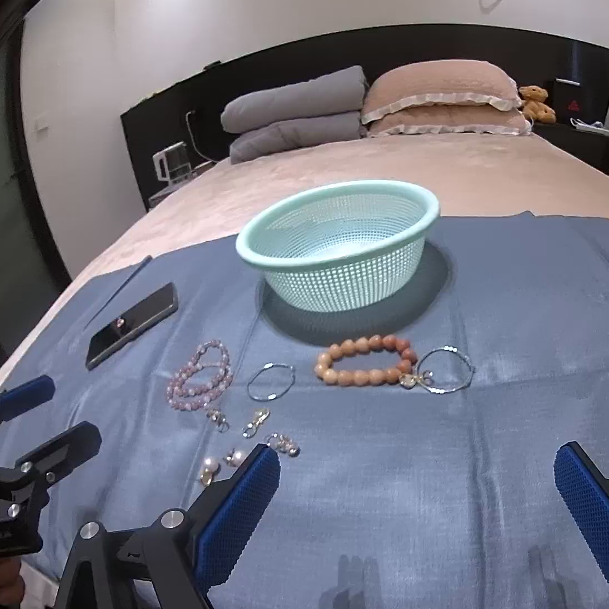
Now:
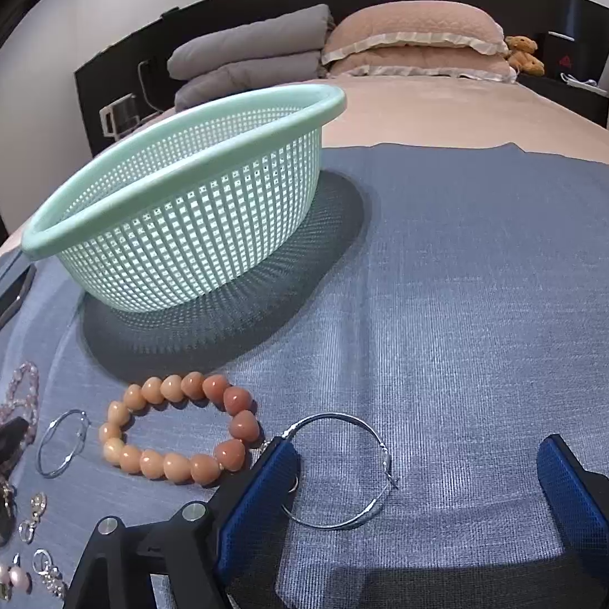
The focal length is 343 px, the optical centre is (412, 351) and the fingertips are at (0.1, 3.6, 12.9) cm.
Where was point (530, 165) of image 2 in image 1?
[541, 227]
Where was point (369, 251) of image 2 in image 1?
[456, 283]
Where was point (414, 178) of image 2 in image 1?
[470, 243]
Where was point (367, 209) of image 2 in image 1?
[448, 262]
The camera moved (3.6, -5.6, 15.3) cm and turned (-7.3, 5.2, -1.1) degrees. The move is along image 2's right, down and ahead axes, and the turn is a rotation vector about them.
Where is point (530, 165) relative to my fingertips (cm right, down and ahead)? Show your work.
Same point in image 1: (541, 227)
Lens distortion: too large to triangulate
Depth ≈ 25.0 cm
Right of the camera ≈ 10.2 cm
Down from the camera ≈ -15.9 cm
Offset = (right, down, depth) − fingertips = (10.2, -15.9, 25.0) − (0.1, 3.6, 12.9) = (10.1, -19.5, 12.1) cm
Between the fingers? no
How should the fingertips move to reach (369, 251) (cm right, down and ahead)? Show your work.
Same point in image 1: (456, 283)
Lens distortion: small
With the camera's turn undone = (456, 283) rotated by (7.3, -5.2, 1.1) degrees = (427, 237)
Disparity in x = 427 − 369 = 58 px
Pixels from centre = 427 − 412 = 15 px
Depth = (focal length × move right − pixels from centre × move ahead) / disparity = (343 × 3.6 − 15 × 15.3) / 58 = (1234.8 − 229.5) / 58 = 1005.3 / 58 = 17.3 cm
Right of the camera ≈ -2.2 cm
Down from the camera ≈ -5.2 cm
Offset = (right, down, depth) − fingertips = (-2.2, -5.2, 17.3) − (0.1, 3.6, 12.9) = (-2.3, -8.8, 4.4) cm
Between the fingers? no
